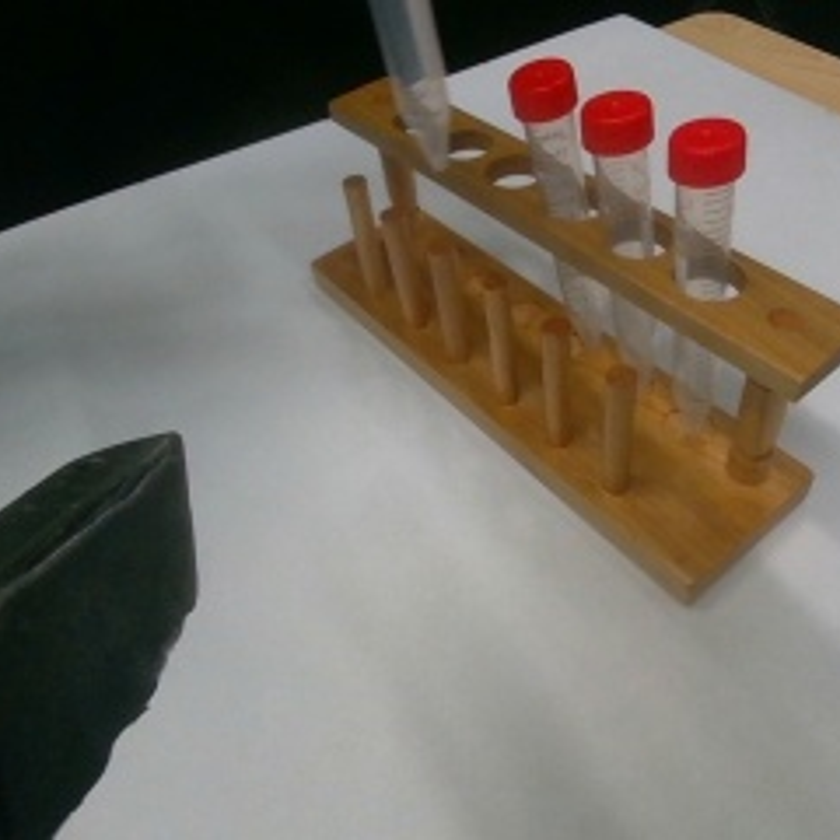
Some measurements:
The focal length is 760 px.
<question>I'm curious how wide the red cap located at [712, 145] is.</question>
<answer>0.019 meters</answer>
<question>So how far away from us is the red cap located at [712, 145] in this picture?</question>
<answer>0.200 meters</answer>
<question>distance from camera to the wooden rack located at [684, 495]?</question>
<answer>0.267 meters</answer>
